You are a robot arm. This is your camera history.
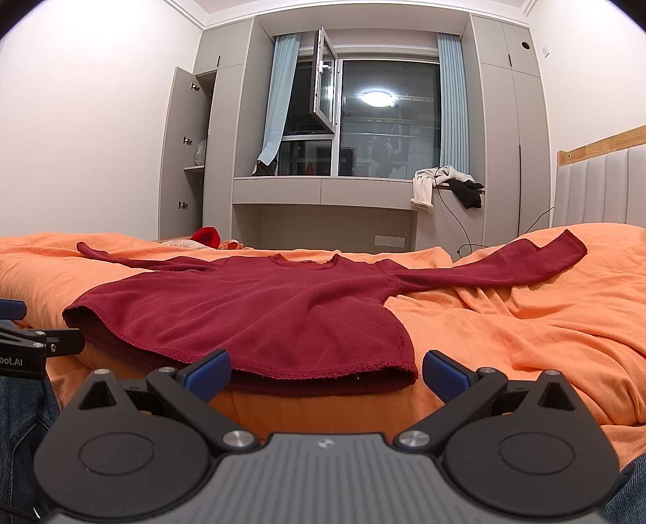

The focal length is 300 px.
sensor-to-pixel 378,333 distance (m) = 0.26
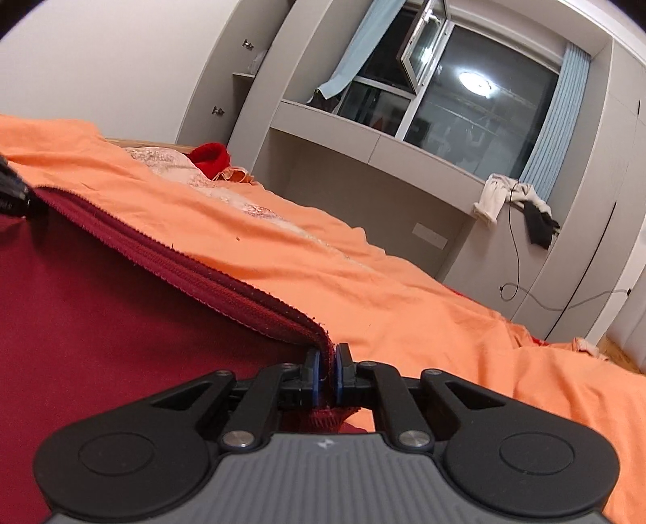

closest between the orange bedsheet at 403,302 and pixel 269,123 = orange bedsheet at 403,302
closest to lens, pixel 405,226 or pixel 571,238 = pixel 571,238
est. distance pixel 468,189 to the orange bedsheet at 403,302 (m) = 1.29
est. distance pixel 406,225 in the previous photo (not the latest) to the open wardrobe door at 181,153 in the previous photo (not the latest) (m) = 2.03
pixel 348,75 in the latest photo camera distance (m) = 1.76
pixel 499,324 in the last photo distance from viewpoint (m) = 0.40
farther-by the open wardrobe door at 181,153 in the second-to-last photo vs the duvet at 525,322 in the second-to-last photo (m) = 1.83
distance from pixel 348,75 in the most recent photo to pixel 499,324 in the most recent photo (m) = 2.05
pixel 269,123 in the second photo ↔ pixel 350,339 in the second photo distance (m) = 1.80
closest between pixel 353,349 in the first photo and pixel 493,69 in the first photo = pixel 353,349 in the first photo
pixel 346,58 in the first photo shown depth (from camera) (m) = 2.36
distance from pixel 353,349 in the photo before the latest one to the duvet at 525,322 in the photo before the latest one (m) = 0.26
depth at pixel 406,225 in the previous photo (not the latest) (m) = 2.45
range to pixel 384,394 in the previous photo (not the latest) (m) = 0.21
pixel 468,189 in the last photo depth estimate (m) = 1.42
